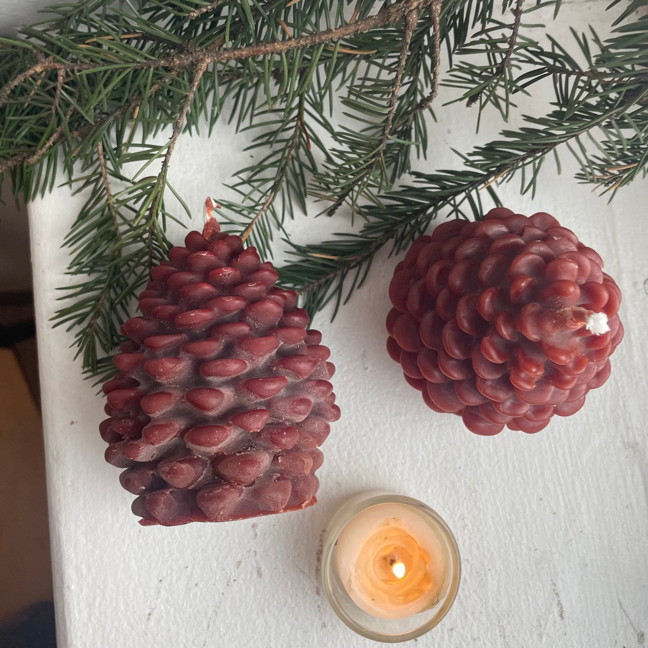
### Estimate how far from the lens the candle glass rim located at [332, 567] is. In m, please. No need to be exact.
I'd say 0.32 m.

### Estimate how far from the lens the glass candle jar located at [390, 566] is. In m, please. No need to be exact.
I'd say 0.32 m.

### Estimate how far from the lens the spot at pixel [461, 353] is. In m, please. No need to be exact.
I'd say 0.27 m.

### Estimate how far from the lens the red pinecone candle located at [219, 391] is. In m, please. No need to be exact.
I'd say 0.25 m.

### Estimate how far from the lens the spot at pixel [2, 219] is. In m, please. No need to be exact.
I'd say 0.39 m.

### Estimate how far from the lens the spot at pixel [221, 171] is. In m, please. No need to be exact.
I'd say 0.33 m.

